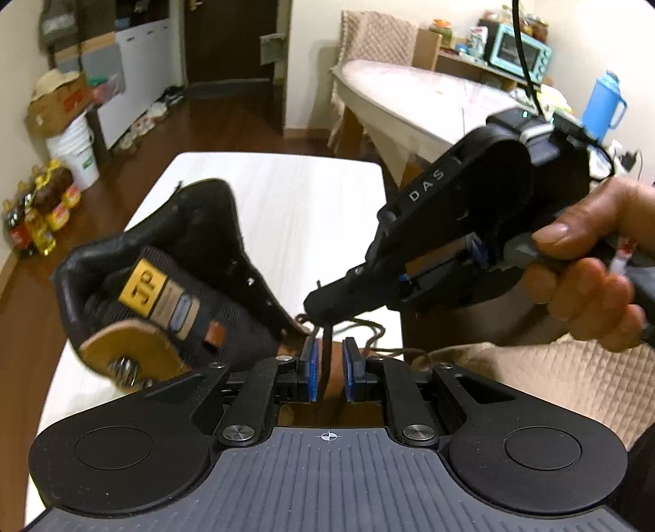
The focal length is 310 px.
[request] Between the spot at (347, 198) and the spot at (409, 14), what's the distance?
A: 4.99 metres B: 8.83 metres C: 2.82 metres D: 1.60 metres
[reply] D
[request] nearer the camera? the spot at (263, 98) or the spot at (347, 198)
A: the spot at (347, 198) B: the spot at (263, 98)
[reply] A
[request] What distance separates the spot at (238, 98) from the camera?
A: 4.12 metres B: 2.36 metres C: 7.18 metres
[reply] B
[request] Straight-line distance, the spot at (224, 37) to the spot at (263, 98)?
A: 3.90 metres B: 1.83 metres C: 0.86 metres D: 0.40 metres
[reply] C
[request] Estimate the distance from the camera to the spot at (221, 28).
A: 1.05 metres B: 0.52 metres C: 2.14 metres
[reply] C
